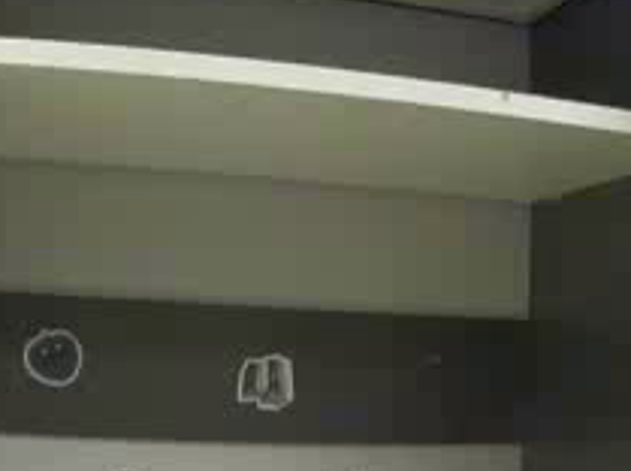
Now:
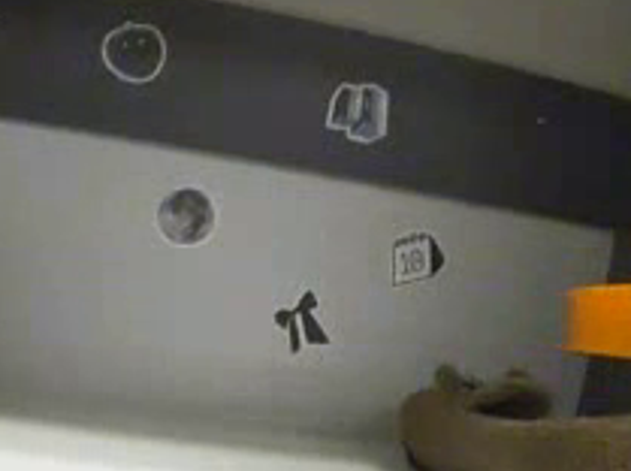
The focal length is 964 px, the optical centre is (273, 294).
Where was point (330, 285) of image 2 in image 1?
out of view
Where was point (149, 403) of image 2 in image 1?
out of view
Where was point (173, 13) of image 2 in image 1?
[83, 317]
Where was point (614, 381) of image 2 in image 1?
out of view
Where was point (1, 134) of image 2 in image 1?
out of view
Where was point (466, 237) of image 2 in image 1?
out of view
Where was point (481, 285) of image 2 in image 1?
out of view
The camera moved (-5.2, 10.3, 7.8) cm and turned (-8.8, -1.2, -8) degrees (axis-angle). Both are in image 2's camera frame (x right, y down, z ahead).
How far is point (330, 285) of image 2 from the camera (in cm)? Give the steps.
Same point in image 1: out of view, so can't triangulate
Depth by eye ≈ 67.3 cm
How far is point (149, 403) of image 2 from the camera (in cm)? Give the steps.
Same point in image 1: out of view, so can't triangulate
Depth by eye ≈ 66.9 cm
